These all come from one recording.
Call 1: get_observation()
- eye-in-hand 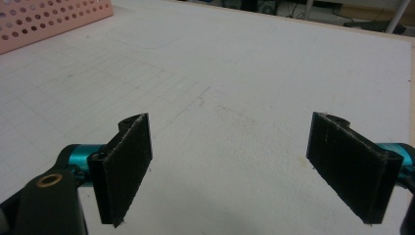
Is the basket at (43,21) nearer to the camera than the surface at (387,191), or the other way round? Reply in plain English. I'd say the surface at (387,191).
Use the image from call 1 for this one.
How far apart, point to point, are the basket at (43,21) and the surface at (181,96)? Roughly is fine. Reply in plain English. About 336 millimeters.
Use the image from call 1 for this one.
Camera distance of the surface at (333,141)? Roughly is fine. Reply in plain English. Roughly 82 millimeters from the viewpoint.
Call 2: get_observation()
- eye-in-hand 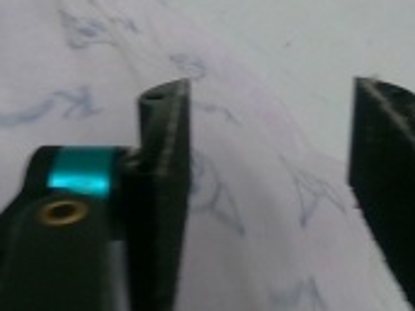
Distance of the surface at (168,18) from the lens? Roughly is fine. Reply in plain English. 261 millimeters or so.
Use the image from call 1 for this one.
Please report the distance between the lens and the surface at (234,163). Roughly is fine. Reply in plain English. I'd estimate 178 millimeters.
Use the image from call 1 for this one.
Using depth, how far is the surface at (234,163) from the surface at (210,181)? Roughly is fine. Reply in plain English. roughly 27 millimeters
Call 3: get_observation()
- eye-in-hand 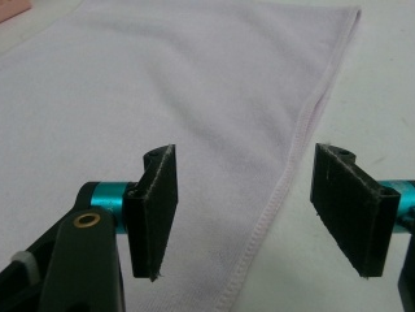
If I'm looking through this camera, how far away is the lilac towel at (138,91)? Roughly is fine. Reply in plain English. About 250 millimeters from the camera.
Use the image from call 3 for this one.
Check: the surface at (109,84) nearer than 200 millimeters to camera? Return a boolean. false
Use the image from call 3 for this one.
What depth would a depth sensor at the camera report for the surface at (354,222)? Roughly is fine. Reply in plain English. That's 74 millimeters.
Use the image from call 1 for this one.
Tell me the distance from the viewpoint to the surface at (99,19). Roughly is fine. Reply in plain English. Looks like 463 millimeters.
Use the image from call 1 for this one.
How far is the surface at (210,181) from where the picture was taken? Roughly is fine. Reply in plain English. The camera is 167 millimeters from the surface at (210,181).
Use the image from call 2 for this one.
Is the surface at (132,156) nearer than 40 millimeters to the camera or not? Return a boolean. false
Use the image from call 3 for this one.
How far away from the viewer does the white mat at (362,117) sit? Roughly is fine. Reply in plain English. It's 190 millimeters away.
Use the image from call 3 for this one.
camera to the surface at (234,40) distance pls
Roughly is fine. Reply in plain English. Around 288 millimeters.
